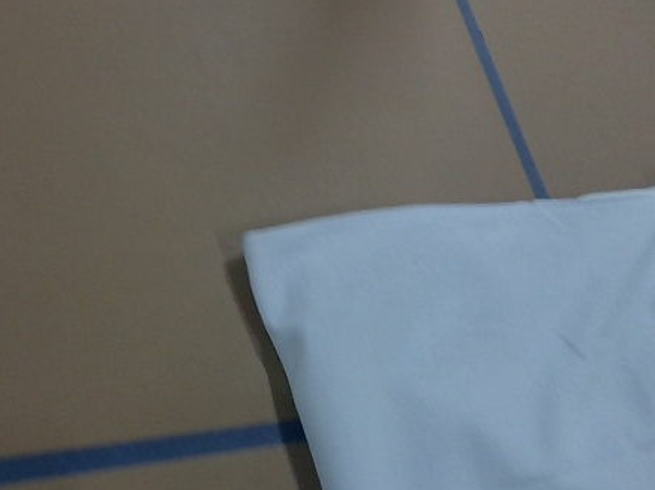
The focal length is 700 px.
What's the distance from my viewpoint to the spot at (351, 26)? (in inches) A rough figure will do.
It's 16 in away.
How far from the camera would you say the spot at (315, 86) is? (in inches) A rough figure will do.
It's 15 in away.
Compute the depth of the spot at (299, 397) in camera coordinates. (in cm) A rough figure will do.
I'd estimate 29 cm.
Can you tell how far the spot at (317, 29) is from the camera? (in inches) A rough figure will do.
Roughly 16 in from the viewpoint.
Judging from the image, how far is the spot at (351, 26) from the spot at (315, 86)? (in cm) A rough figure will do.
Close to 6 cm.
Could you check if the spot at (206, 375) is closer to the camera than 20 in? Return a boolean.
True
